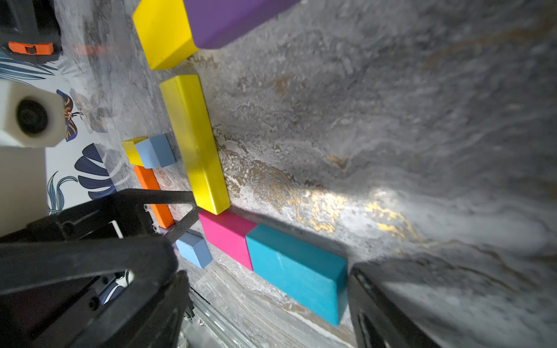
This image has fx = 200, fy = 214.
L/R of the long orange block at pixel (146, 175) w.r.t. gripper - left
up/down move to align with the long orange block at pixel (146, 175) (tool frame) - 1.4 inches down
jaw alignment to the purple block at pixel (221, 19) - 0.8 inches to the left, 4.1 inches up
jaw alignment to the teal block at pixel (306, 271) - 0.7 inches to the right, 0.1 inches up
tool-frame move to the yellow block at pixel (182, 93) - 2.1 inches to the left, 2.9 inches up, 2.5 inches forward
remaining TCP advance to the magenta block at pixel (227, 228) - 1.7 inches
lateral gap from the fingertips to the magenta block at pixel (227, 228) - 1.2 inches to the left
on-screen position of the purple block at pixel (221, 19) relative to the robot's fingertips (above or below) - above
